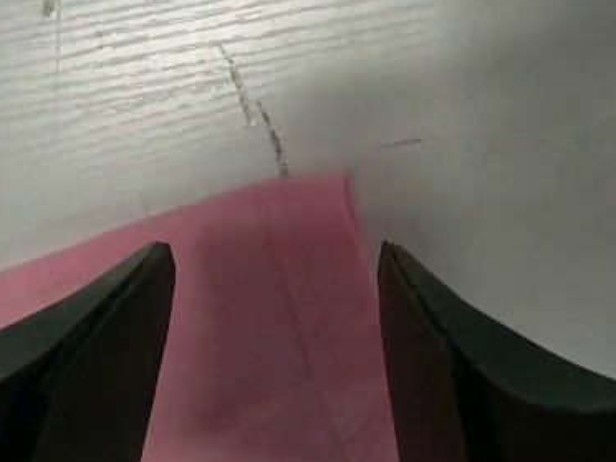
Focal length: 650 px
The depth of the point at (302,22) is 16.0 centimeters.
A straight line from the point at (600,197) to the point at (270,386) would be 10.2 centimeters long.
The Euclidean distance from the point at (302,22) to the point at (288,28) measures 0.4 centimeters.
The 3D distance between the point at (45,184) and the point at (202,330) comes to 5.7 centimeters.
